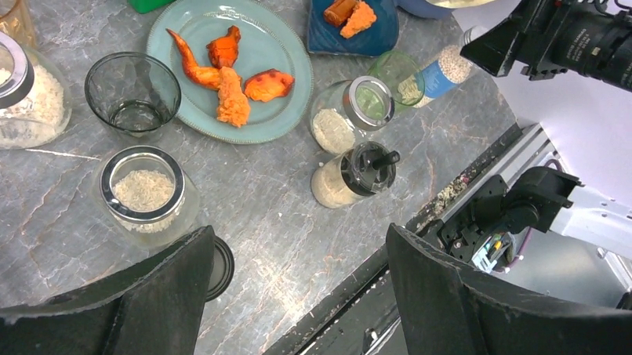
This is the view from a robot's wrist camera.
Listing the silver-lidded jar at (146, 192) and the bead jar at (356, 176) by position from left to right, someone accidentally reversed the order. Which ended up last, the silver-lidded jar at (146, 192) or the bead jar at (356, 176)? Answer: The silver-lidded jar.
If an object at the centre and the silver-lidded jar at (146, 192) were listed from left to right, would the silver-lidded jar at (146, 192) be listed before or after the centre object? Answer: Before.
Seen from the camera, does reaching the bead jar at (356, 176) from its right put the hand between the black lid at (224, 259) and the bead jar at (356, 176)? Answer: No.
